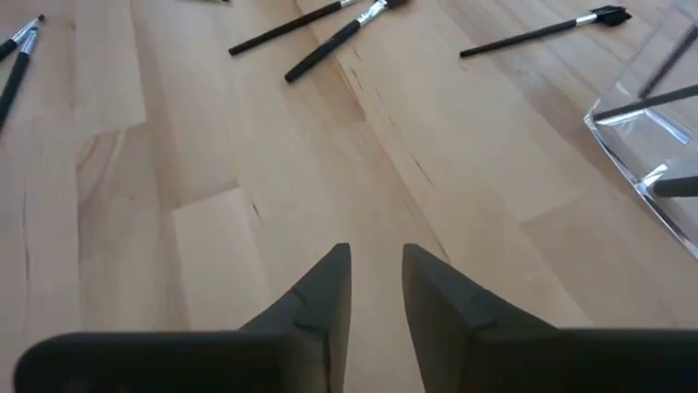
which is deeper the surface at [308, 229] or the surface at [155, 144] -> The surface at [155, 144].
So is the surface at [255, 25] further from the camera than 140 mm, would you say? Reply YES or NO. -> YES.
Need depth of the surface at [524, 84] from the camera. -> 253 mm.
